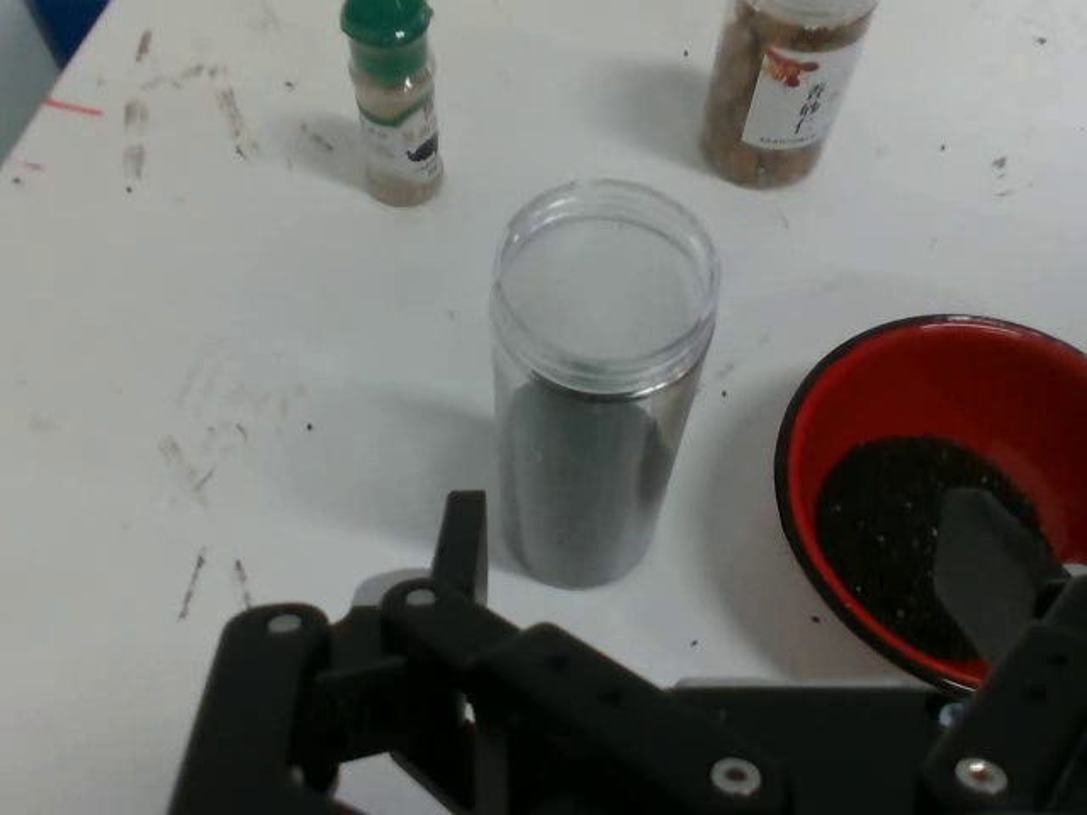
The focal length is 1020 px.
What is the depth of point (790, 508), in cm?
36.7
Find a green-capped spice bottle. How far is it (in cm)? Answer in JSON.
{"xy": [386, 29], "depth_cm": 41.8}
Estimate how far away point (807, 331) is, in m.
0.47
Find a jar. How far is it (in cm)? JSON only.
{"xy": [787, 51], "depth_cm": 43.7}
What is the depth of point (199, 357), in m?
0.46
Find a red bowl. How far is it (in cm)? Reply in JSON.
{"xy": [994, 386], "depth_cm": 42.0}
